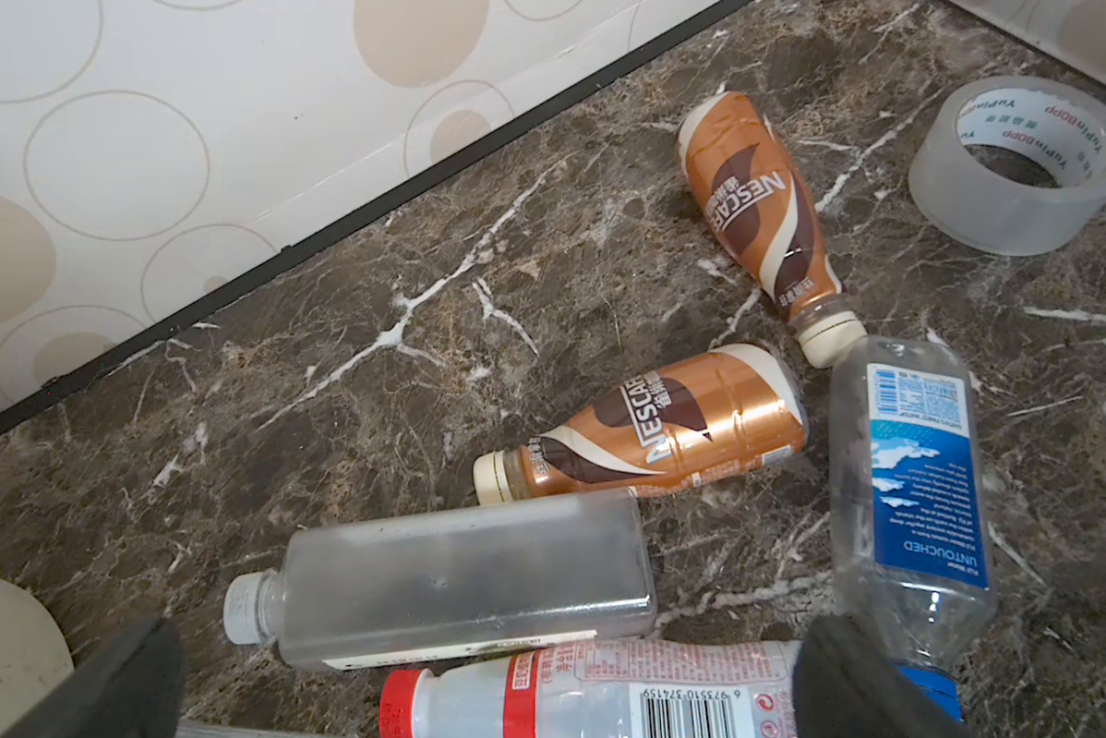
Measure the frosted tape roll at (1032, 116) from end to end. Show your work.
Actual size: about 10.5 cm
Opposite edges: (977, 247), (1066, 86)
Size in pixels = sqrt((1066 - 977)^2 + (247 - 86)^2) = 184 px
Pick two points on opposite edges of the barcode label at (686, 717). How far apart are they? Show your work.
Actual size: about 4.5 cm
Opposite edges: (631, 717), (751, 717)
Size in pixels = 751 - 631 = 120 px
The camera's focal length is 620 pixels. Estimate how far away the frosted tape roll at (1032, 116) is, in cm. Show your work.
Depth = focal length * actual size / size in pixels = 620 * 10.5 / 184 = 35.4 cm
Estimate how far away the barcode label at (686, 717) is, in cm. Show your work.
Depth = focal length * actual size / size in pixels = 620 * 4.5 / 120 = 23.2 cm
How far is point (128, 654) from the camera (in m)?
0.082
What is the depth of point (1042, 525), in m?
0.302
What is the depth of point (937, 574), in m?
0.250
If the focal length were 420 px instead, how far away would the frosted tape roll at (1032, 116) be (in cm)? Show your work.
Depth = focal length * actual size / size in pixels = 420 * 10.5 / 184 = 24.0 cm
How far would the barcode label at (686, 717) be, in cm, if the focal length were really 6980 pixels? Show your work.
Depth = focal length * actual size / size in pixels = 6980 * 4.5 / 120 = 261.8 cm
